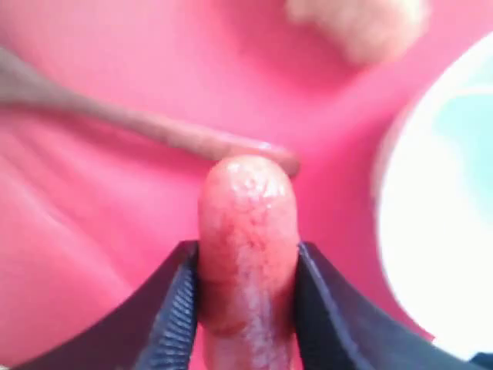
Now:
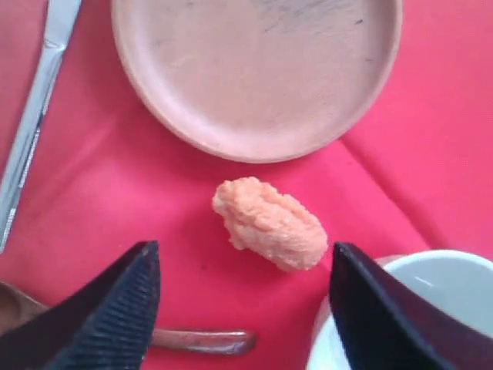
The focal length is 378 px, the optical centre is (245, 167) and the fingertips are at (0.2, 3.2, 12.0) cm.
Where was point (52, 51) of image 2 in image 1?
out of view
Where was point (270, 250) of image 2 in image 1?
[350, 10]
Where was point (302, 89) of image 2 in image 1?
out of view
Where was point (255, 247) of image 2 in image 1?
[326, 7]
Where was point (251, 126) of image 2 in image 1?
out of view
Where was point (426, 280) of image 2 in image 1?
out of view
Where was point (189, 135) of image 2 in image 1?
out of view
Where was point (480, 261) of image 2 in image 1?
out of view
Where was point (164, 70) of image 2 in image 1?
out of view
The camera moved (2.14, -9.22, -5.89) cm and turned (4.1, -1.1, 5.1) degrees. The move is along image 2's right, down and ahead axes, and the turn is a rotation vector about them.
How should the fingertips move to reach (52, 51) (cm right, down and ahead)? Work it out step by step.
Same point in image 1: out of view, so can't triangulate
Depth by eye ≈ 19.2 cm
Right of the camera ≈ -9.6 cm
Down from the camera ≈ -5.8 cm
From the fingertips = (right, down, depth) - fingertips = (-9.6, -5.8, 19.2) - (0.2, 3.2, 12.0) = (-9.8, -9.0, 7.2) cm
Between the fingers? no
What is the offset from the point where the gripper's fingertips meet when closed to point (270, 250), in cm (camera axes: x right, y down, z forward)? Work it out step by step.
Same point in image 1: (350, 10)
Lens distortion: small
With the camera's turn undone = (350, 10) rotated by (-4.1, 1.1, -5.1) degrees = (342, 31)
Shift in y = 31 - 250 = -219 px
Pixels from centre = 31 - 167 = -136 px
Depth = (focal length * move down - pixels from centre * move ahead) / shift = (378 * (-9.22) - (-136) * (-5.89)) / (-219) = (-3485.16 - 801.04) / (-219) = -4286.2 / (-219) = 19.6 cm
Right of the camera = (x - centre x) * depth / focal length = (270 - 245) * 19.6 / 378 = 1.3 cm
Down from the camera = (y - centre y) * depth / focal length = (250 - 167) * 19.6 / 378 = 4.3 cm
From the fingertips = (right, down, depth) - fingertips = (1.3, 4.3, 19.6) - (0.2, 3.2, 12.0) = (1.1, 1.1, 7.6) cm
Between the fingers? no
